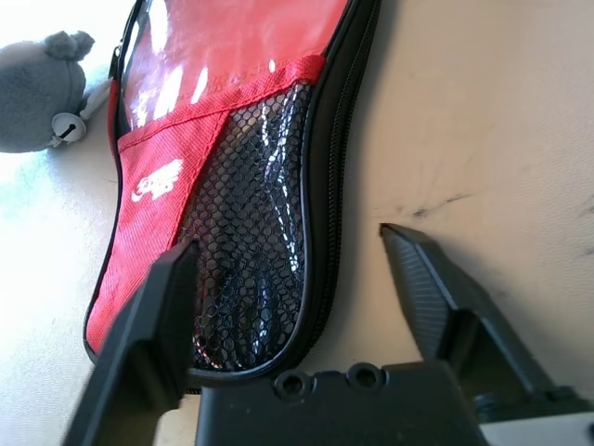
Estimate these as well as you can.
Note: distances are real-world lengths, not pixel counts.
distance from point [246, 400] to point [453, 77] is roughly 0.14m
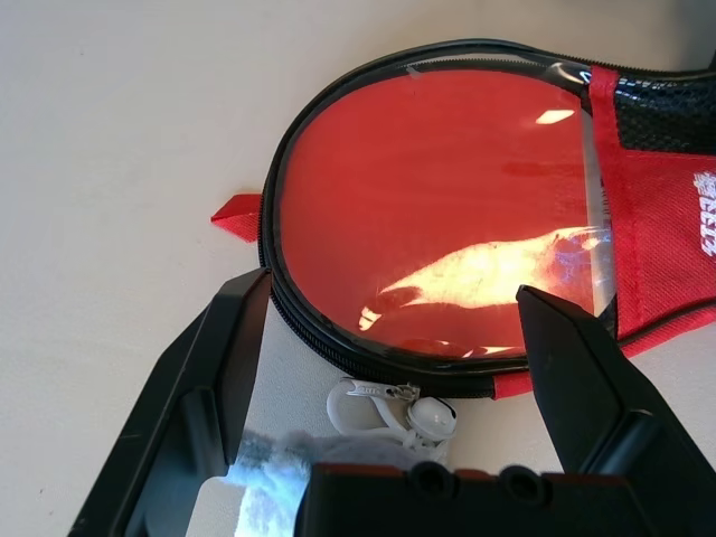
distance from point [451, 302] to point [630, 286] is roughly 0.08m
